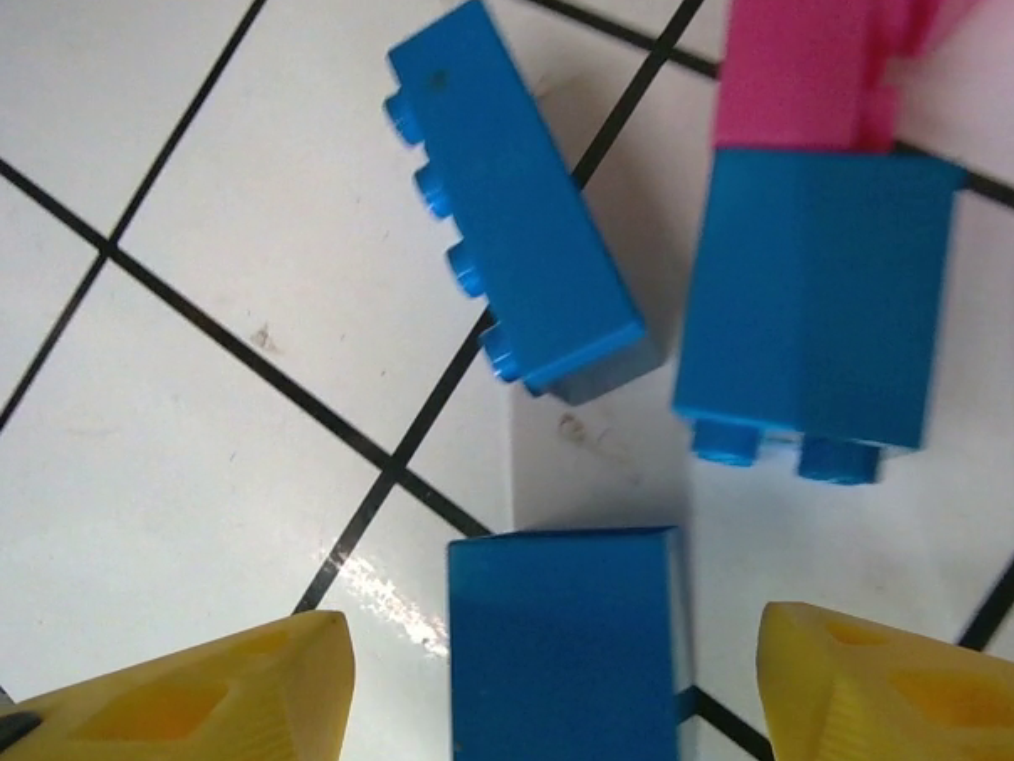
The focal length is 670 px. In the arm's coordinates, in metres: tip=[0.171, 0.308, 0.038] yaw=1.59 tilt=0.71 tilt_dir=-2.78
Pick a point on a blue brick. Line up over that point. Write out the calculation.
Blue brick: pixel (563, 661)
Where the gripper would land: (551, 643)
Offset right in the image ≈ 0.003 m
Offset up in the image ≈ -0.001 m
Image right, in the arm's axes = (cos(yaw), sin(yaw)) = (cos(1.59), sin(1.59)) = (-0.019, 1.000)
Image up, in the arm's axes = (-sin(yaw), cos(yaw)) = (-1.000, -0.019)
Move = offset right × image right + offset up × image up = 0.003 × (-0.019, 1.000) + (-0.001) × (-1.000, -0.019) = (0.001, 0.003) m
New position = tip + move = (0.171, 0.308) + (0.001, 0.003) = (0.172, 0.311) m
Distance to move = √(0.001² + 0.003²) = 0.003 m
Already lined up (within 0.02 m)? 0.003 < 0.02, so yes
